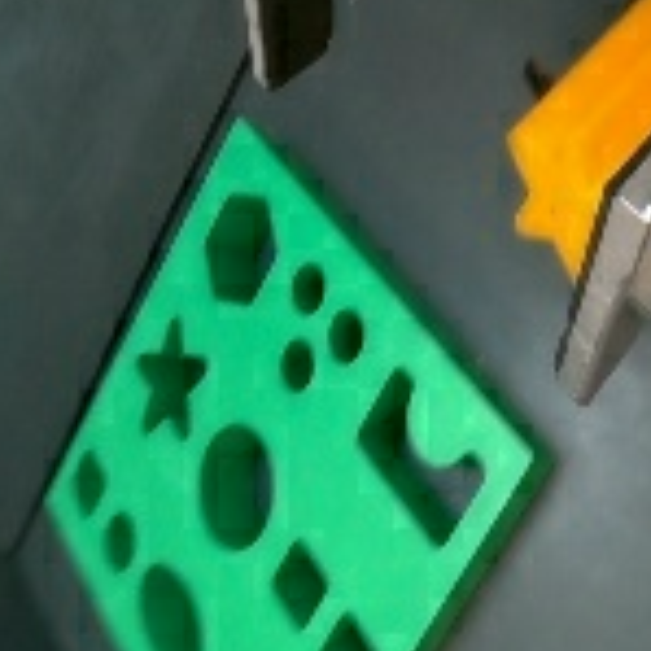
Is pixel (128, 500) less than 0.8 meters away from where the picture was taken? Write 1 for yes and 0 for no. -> 1
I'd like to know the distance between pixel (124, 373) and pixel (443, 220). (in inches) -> Approx. 8.3 inches.
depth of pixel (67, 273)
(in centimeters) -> Approx. 49.5 centimeters.
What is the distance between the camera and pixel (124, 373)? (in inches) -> Approx. 17.3 inches.
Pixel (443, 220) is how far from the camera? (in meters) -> Approx. 0.392 meters.
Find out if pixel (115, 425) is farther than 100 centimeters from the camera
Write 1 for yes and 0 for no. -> 0
